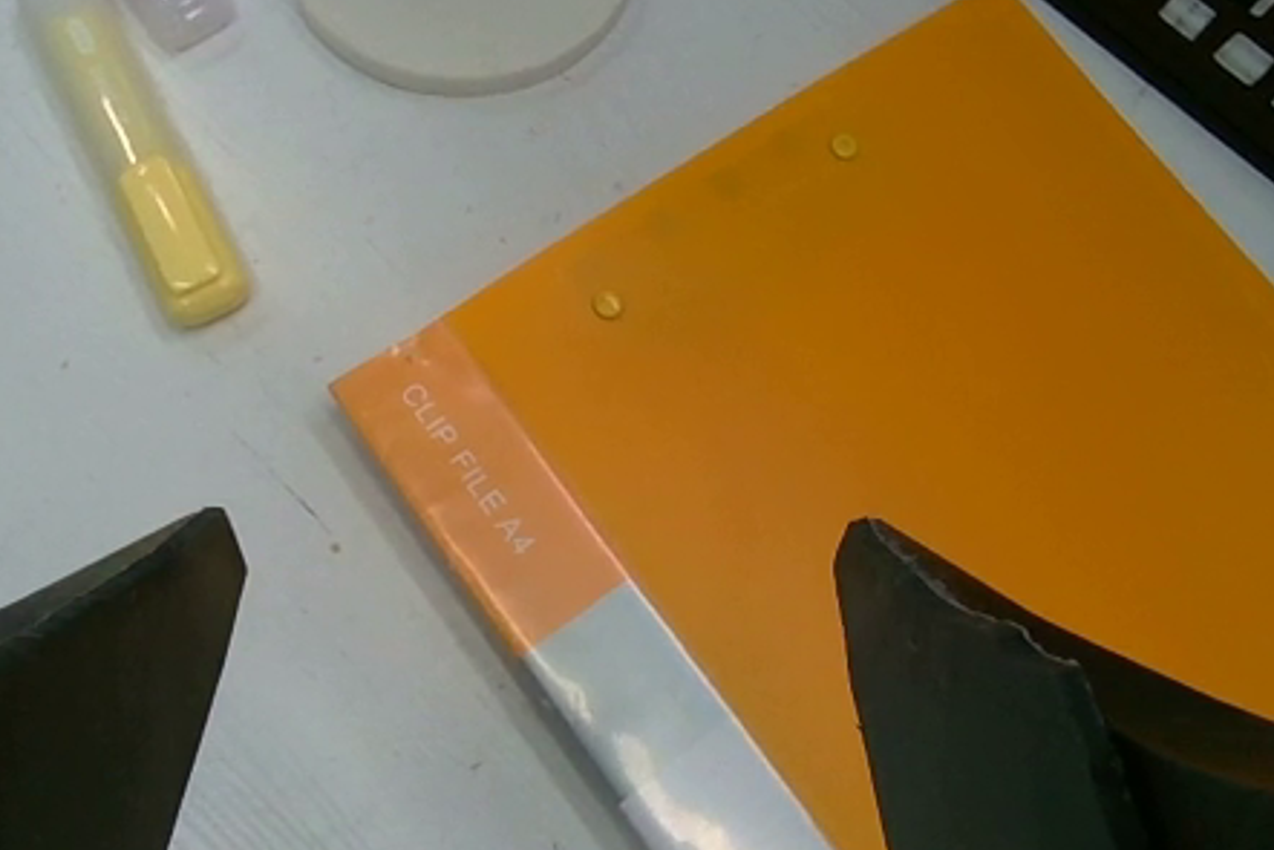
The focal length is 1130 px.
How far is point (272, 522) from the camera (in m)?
0.296
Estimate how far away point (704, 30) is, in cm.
34.8
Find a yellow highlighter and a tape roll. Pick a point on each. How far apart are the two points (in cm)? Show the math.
Yellow highlighter: pixel (73, 21), depth ≈ 32.3 cm
Tape roll: pixel (419, 27), depth ≈ 33.3 cm
Gap in the image plane ≈ 9.9 cm
Depth gap = 33.3 − 32.3 = 1.0 cm
Straight-line distance = √(gap in the image plane² + depth gap²) = √(9.9² + 1.0²) = 10.0 cm
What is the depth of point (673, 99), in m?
0.340
